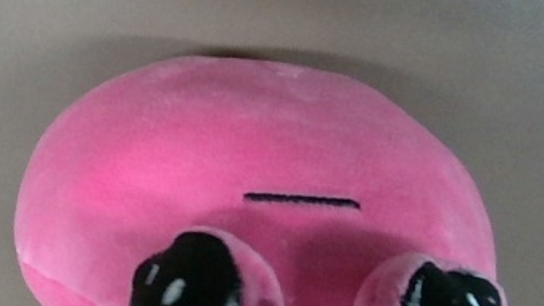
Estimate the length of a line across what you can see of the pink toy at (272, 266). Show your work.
Real size: about 15.9 cm
Edge pixels: (35, 295), (491, 240)
Size in the image = sqrt((491 - 35)^2 + (295 - 240)^2) = 459 px
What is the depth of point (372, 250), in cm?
17.7
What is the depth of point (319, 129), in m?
0.198
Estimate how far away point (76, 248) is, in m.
0.204
